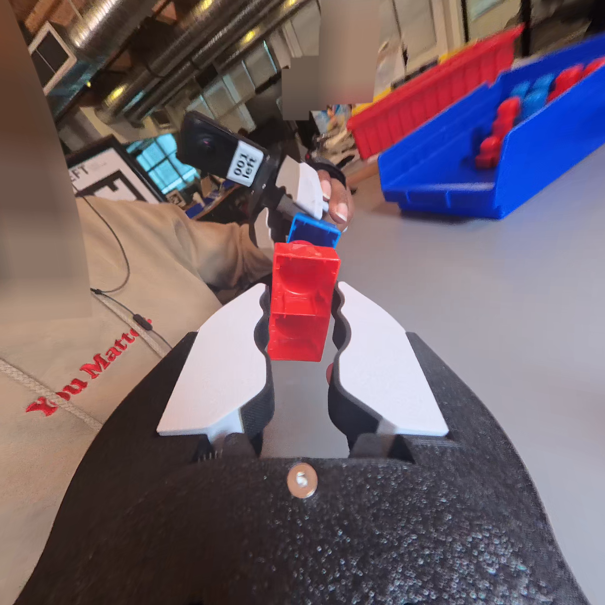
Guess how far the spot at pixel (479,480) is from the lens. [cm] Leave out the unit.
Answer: 5.3
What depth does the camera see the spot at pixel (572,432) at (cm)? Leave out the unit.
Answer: 15.3
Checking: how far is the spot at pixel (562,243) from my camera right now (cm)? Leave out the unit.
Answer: 25.4
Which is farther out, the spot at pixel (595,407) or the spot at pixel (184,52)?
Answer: spot at pixel (184,52)
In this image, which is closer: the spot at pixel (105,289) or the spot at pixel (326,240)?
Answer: spot at pixel (326,240)
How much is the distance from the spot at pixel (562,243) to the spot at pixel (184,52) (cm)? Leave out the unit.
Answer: 607.7
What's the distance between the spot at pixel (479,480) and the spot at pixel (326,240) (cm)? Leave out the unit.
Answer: 14.9
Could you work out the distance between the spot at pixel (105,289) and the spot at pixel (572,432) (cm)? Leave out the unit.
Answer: 41.5
